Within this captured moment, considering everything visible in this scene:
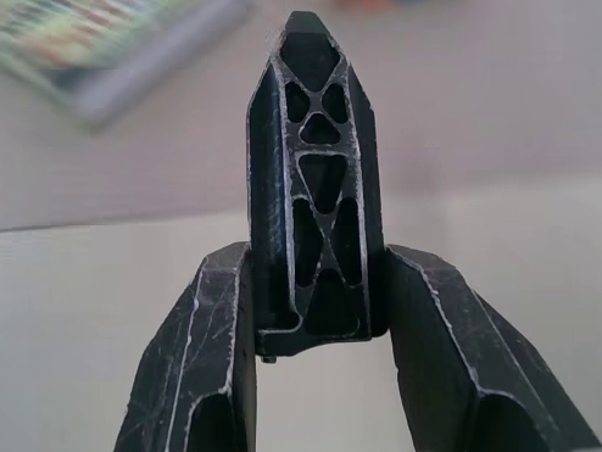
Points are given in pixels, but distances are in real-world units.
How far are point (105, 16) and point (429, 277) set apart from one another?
0.350 metres

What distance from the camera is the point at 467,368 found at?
0.062 m

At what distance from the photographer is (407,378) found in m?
0.080

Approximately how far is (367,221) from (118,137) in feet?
0.848

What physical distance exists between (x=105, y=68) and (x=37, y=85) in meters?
0.084

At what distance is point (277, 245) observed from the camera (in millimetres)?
88

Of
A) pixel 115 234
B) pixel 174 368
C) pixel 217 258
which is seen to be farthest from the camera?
pixel 115 234

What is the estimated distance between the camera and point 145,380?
6.2 centimetres

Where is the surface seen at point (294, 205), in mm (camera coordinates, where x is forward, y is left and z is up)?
(88, 1, 4)

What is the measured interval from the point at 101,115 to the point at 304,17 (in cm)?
26.1

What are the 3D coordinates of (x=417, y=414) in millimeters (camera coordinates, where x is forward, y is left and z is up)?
(75, -18, -29)

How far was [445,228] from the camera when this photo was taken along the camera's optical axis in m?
0.226

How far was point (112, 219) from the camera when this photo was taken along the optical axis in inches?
10.54

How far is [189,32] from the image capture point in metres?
0.346

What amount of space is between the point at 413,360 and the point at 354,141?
0.136 ft

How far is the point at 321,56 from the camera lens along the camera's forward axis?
9.9 cm

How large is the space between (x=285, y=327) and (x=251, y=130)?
4.2 centimetres

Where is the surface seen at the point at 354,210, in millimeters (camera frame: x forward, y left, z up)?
(90, -10, 3)

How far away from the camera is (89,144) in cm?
30.8

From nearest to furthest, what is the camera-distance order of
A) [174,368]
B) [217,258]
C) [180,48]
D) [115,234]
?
[174,368], [217,258], [115,234], [180,48]

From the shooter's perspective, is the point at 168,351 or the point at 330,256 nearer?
the point at 168,351

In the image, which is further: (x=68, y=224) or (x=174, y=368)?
(x=68, y=224)

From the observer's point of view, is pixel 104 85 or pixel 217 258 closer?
pixel 217 258
